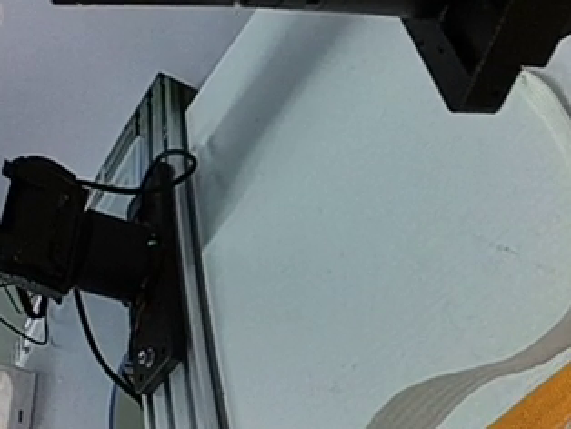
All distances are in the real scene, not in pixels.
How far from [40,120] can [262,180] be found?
12.58 inches

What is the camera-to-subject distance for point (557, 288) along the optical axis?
0.212 meters

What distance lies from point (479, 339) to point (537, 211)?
5.5 centimetres

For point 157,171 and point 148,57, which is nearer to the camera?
point 157,171

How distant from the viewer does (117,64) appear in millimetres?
578

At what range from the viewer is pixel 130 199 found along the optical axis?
0.579 m

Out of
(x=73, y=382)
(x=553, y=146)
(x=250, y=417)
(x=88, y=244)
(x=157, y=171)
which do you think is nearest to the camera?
(x=553, y=146)

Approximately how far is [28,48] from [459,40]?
19.81 inches

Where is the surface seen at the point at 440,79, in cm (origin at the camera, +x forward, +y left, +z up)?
(16.7, -4.3, 3.8)

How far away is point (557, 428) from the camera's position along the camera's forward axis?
5.66 inches

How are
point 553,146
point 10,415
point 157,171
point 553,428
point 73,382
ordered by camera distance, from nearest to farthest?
point 553,428
point 553,146
point 157,171
point 73,382
point 10,415

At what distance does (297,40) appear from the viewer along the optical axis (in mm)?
441

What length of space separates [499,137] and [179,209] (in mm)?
299

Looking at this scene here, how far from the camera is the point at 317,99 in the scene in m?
0.392

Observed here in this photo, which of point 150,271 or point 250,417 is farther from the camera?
point 150,271

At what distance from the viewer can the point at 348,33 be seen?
0.387 metres

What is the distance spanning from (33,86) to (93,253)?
0.231 m

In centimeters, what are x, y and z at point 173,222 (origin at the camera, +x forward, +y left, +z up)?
(49.3, 8.9, -0.7)

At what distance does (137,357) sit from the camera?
0.453 metres

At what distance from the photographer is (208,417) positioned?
0.377 metres

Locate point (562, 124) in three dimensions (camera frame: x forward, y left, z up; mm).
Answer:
(229, -109, 36)

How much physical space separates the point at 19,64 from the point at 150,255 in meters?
0.250
